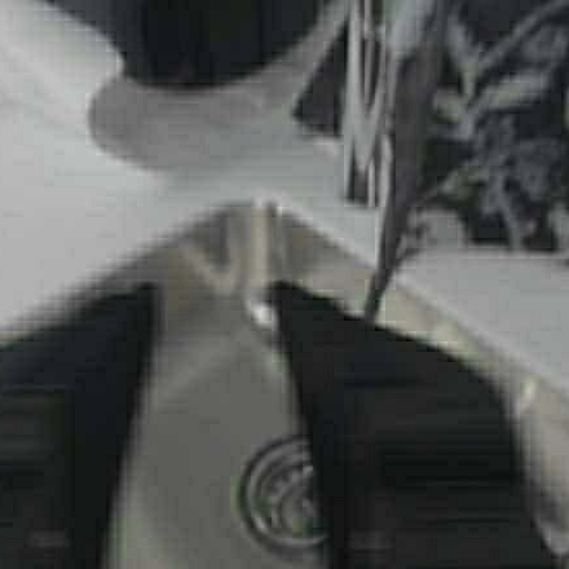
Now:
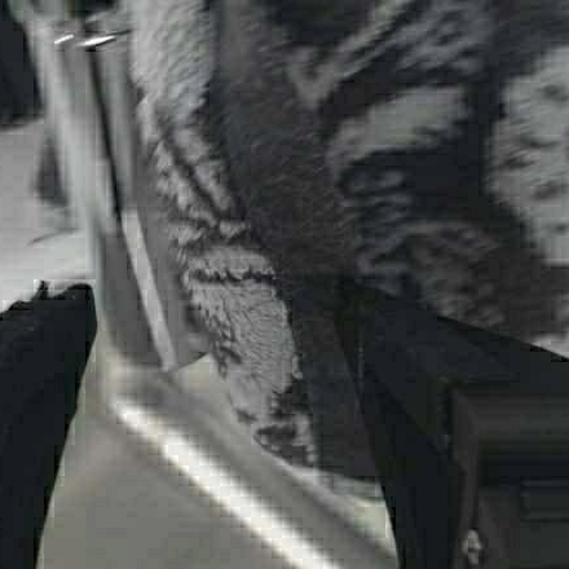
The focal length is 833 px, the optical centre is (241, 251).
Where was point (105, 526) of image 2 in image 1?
[249, 383]
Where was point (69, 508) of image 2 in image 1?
[221, 370]
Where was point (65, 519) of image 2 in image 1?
[219, 376]
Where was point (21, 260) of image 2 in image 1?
[210, 183]
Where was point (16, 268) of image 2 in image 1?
[206, 188]
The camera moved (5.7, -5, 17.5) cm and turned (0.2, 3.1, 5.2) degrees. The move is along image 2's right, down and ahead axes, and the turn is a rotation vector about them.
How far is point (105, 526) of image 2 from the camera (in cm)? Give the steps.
Same point in image 1: (249, 383)
Lens distortion: small
Corrected for the turn = (249, 383) rotated by (-0.2, -3.1, -5.2) degrees = (216, 387)
Shift in y = 387 - 526 = -139 px
Pixels from centre = 387 - 251 = 136 px
Depth = (focal length · move down - pixels from centre · move ahead) / shift = (833 · (-5) - 136 · 17.5) / (-139) = (-4165 - 2380) / (-139) = -6545 / (-139) = 47.1 cm
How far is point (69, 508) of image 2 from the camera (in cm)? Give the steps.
Same point in image 1: (221, 370)
Lens distortion: small
Corrected for the turn = (221, 370) rotated by (-0.2, -3.1, -5.2) degrees = (187, 377)
Shift in y = 377 - 508 = -131 px
Pixels from centre = 377 - 251 = 126 px
Depth = (focal length · move down - pixels from centre · move ahead) / shift = (833 · (-5) - 126 · 17.5) / (-131) = (-4165 - 2205) / (-131) = -6370 / (-131) = 48.6 cm
